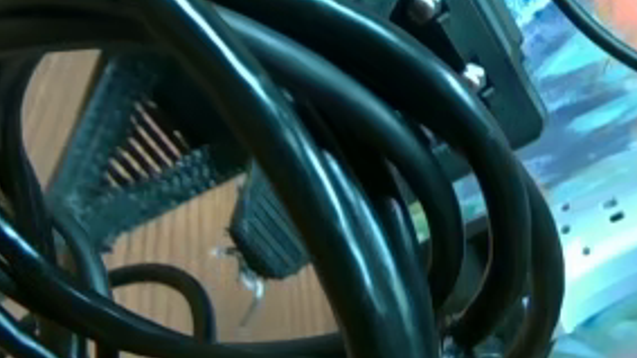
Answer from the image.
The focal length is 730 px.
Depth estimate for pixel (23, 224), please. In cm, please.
around 12.2 cm
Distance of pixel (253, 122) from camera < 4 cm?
nope
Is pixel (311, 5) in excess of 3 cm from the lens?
yep
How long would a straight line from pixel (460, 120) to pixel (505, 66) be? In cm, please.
around 8.4 cm
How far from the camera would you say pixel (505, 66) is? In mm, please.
around 164 mm
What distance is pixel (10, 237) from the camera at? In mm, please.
around 117 mm
